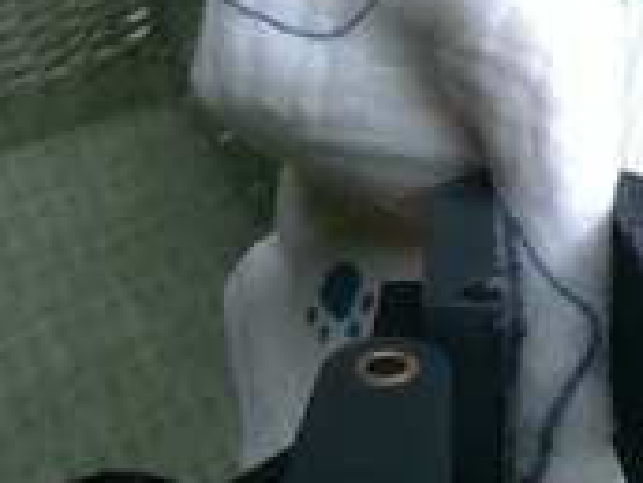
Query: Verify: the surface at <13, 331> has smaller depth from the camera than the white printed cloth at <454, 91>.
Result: no
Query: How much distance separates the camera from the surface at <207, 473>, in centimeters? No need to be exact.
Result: 30
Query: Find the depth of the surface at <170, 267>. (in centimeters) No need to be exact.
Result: 35
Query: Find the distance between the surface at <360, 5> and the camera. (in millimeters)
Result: 104
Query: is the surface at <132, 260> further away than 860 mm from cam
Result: no
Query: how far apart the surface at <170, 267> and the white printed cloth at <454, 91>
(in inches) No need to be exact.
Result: 10
